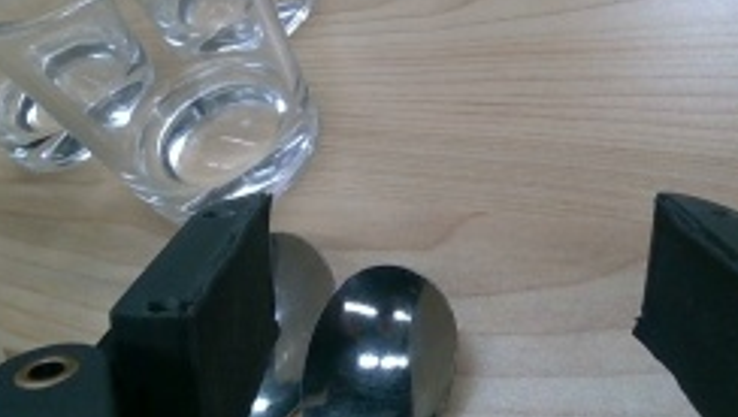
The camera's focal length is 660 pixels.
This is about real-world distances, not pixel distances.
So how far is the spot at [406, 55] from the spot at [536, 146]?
It comes to 6.3 cm.
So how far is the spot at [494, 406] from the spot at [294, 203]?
It comes to 8.7 cm.
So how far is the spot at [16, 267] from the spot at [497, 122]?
It comes to 16.4 cm.
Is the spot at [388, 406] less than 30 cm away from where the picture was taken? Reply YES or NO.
YES
